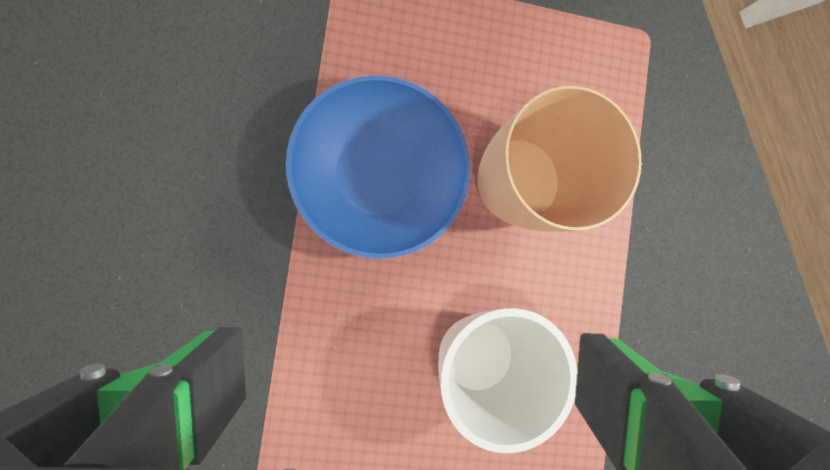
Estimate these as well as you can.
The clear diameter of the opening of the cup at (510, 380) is 3.2 in.
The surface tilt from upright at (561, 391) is 8 deg.
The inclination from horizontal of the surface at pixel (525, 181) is 0 deg.
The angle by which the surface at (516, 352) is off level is 77 deg.
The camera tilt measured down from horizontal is 81 deg.
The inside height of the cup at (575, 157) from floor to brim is 3.6 in.
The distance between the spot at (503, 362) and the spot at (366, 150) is 8.0 in.
